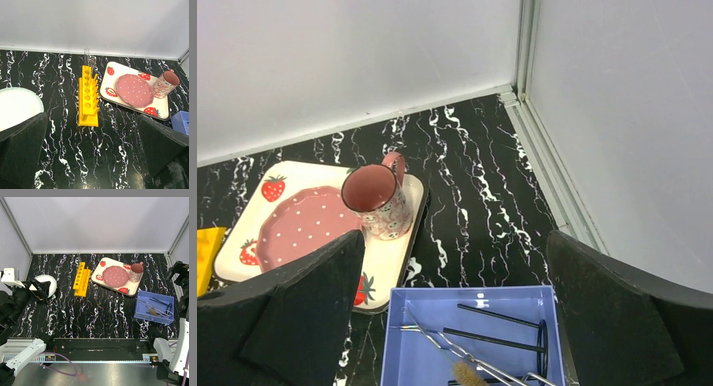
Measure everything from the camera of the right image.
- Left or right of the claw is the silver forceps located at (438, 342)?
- left
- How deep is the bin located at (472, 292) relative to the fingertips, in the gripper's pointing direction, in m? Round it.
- 0.10 m
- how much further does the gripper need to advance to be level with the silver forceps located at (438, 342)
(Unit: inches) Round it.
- 2 in
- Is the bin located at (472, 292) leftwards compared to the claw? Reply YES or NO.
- NO
